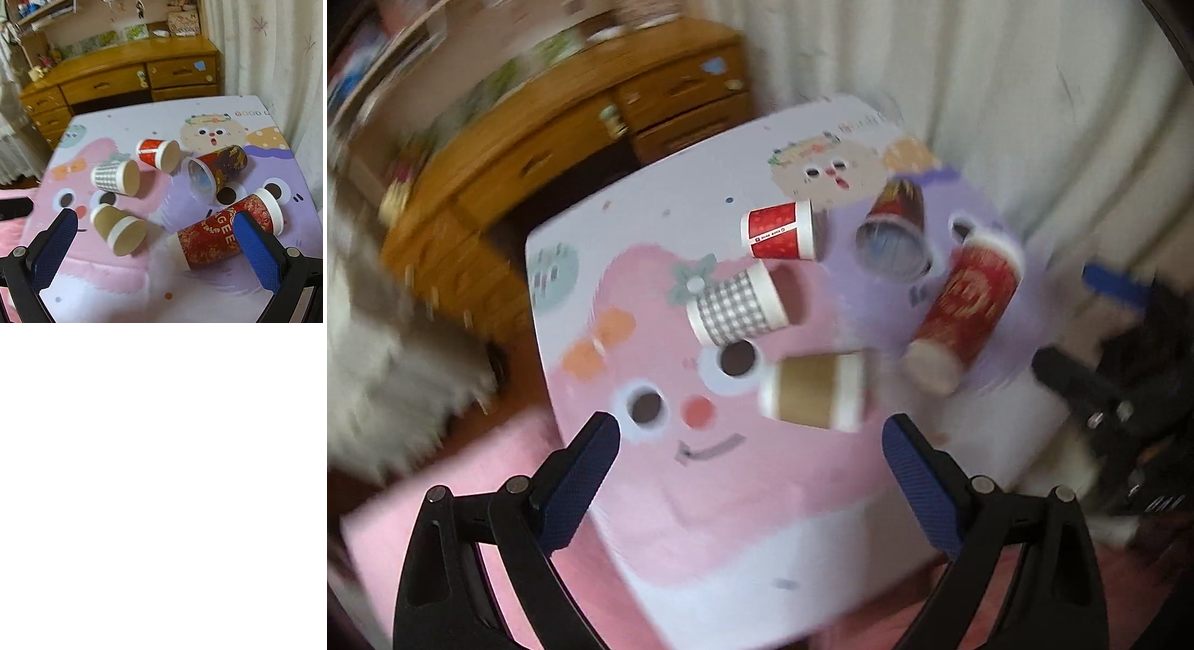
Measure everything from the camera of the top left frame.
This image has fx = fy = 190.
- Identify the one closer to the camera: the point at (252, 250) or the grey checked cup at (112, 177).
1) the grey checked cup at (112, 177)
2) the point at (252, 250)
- 2) the point at (252, 250)
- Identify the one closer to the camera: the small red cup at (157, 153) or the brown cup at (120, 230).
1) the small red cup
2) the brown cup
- 2) the brown cup
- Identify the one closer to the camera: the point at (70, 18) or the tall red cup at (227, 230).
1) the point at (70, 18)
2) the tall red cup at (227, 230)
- 2) the tall red cup at (227, 230)
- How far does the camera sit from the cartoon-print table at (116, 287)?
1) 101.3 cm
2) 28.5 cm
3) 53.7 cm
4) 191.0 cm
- 2) 28.5 cm
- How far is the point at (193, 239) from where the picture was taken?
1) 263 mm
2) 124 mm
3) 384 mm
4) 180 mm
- 1) 263 mm
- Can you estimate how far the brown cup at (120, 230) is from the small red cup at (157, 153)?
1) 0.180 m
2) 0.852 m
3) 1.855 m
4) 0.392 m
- 1) 0.180 m
